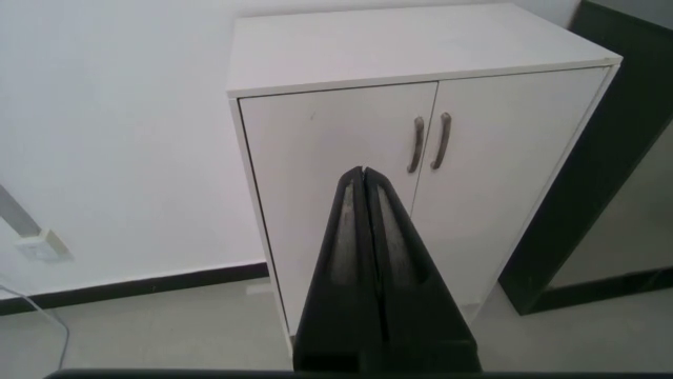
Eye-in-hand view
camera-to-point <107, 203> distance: 90.2 centimetres
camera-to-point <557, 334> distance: 108.6 centimetres
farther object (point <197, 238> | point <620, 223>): Point <197, 238>
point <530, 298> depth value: 105.1 centimetres
